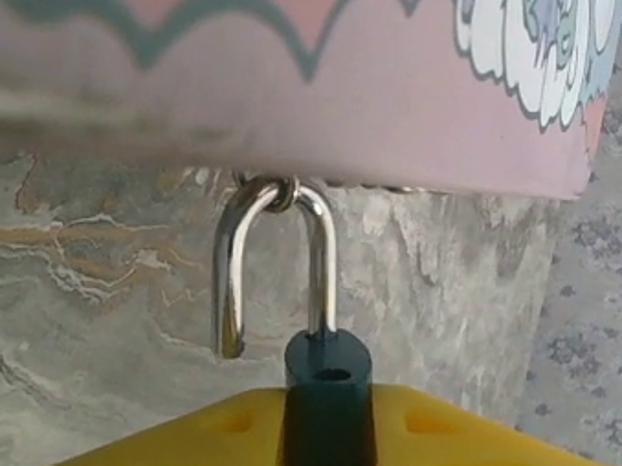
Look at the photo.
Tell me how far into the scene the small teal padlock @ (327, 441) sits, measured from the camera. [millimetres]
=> It's roughly 84 millimetres from the lens.
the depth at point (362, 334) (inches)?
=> Around 10.5 inches.
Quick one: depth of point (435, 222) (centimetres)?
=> I'd say 31.6 centimetres.
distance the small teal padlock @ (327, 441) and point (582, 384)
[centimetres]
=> Straight line: 66.9 centimetres.
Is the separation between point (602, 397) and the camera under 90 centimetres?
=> Yes
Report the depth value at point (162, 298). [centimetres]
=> 15.4 centimetres or so.
